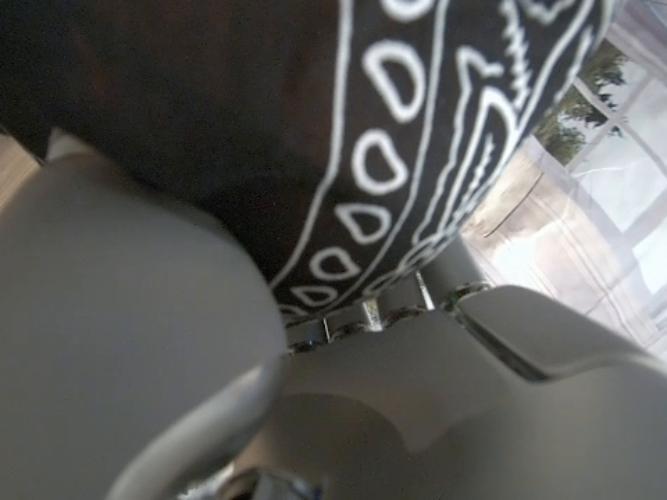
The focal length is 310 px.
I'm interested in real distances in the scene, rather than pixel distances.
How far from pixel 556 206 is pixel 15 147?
586 millimetres

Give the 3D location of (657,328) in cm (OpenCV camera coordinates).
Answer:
(51.5, 11.6, 53.1)

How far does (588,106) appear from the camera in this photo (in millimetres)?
441

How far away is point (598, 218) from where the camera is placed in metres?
0.447

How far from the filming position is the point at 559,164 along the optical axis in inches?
17.30

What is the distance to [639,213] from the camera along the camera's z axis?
1.483ft

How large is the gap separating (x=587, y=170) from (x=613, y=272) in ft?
0.485

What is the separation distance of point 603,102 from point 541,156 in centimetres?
10.3

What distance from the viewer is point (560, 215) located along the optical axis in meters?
0.442

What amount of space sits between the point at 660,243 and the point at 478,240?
263 mm

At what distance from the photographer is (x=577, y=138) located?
0.440m

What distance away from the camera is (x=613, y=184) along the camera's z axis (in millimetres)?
444

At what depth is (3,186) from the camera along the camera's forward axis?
23.9cm

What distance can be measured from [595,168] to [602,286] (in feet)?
0.527

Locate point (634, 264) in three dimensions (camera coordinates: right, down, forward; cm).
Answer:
(42.8, 2.0, 47.6)

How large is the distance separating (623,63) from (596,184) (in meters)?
0.155

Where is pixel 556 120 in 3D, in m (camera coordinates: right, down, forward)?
(0.294, -0.158, 0.438)

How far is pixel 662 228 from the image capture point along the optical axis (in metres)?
0.462
